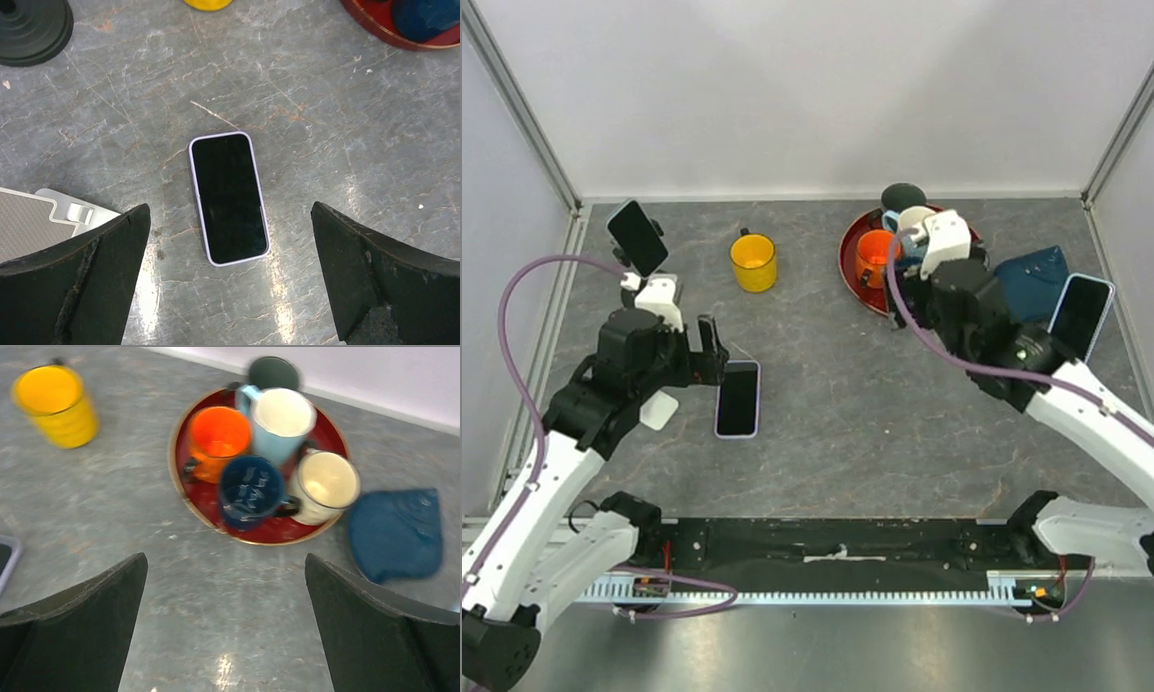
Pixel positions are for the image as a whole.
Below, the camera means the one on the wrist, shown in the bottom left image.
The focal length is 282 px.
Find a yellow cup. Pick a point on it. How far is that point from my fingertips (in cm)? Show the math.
Where the fingertips would meet: at (224, 559), depth ~ 14.9 cm
Yellow cup: at (54, 404), depth ~ 43.6 cm
Forward = object depth - fingertip depth = 43.6 - 14.9 = 28.7 cm
Right of the fingertips ~ -27.1 cm
Down from the fingertips ~ -20.1 cm
Total distance = sqrt(forward**2 + right**2 + down**2) = sqrt(28.7**2 + (-27.1)**2 + (-20.1)**2) = 44.3 cm
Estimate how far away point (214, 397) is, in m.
0.493
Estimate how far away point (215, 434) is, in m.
0.433
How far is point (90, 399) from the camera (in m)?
0.486
